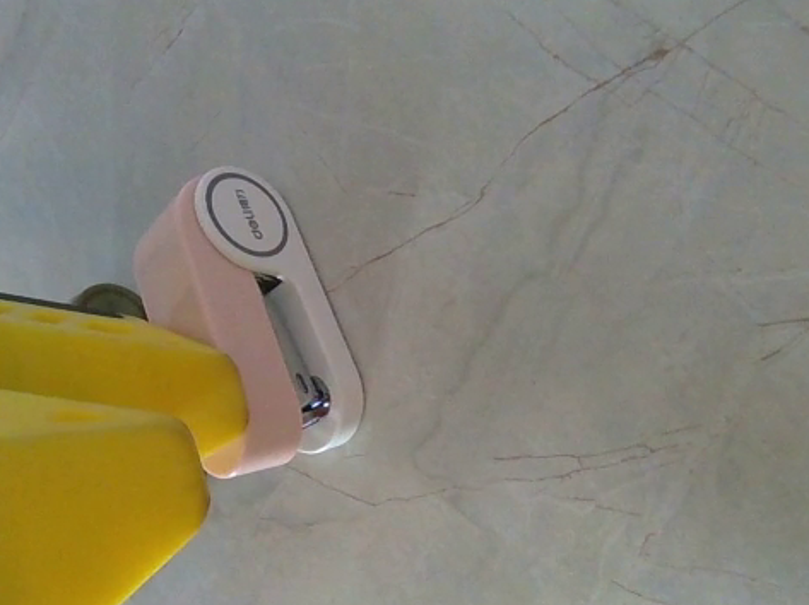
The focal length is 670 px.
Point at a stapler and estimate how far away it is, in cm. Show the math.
Pixel: (224, 272)
Endpoints: (190, 182), (294, 453)
Size in the image = sqrt((294 - 190)^2 + (453 - 182)^2) = 290 px
Physical size: about 6.3 cm
Depth = focal length * physical size / size in the image = 670 * 6.3 / 290 = 14.6 cm
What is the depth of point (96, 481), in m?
0.077
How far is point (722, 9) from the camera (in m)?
0.096
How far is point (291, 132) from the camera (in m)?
0.155
